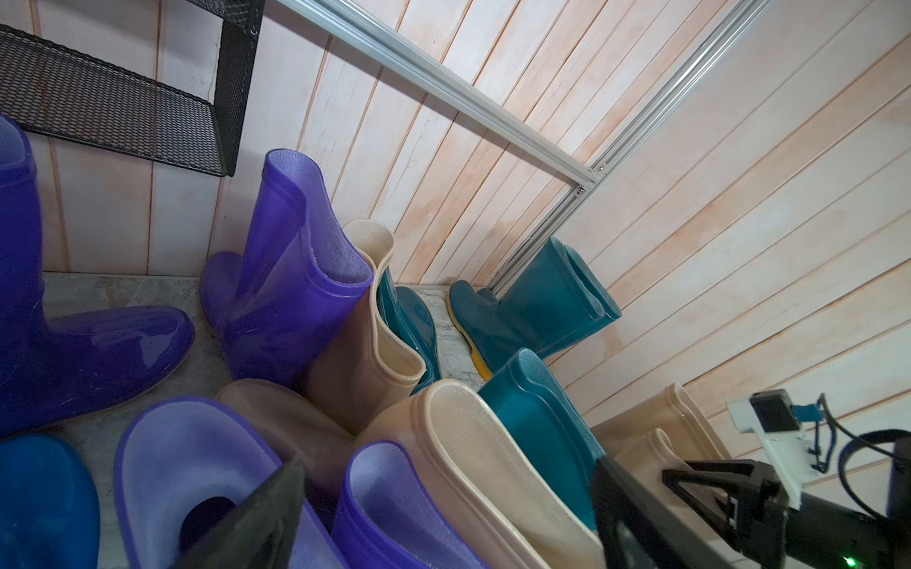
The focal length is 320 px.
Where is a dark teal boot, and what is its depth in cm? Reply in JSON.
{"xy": [555, 307], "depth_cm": 55.3}
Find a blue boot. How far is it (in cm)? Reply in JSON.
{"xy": [80, 362], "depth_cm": 28.8}
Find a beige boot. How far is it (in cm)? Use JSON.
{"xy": [375, 376], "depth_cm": 23.5}
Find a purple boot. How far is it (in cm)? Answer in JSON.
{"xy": [280, 297], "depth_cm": 26.8}
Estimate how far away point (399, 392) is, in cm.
23.8
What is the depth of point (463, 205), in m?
0.644
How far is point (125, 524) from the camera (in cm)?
11.5
